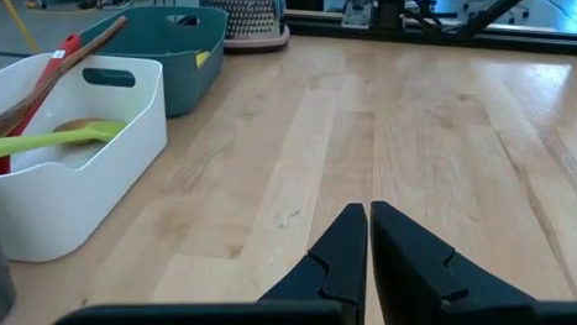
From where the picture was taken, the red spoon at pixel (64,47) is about four hundred five millimetres away.
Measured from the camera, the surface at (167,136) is four hundred forty-three millimetres away.
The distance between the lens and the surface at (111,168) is three hundred twenty-nine millimetres.
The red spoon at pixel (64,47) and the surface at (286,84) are two hundred sixty-one millimetres apart.
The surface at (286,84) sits five hundred fifty-three millimetres from the camera.
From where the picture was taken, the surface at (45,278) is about two hundred eighty-eight millimetres away.
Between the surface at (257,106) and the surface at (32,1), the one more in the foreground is the surface at (257,106).
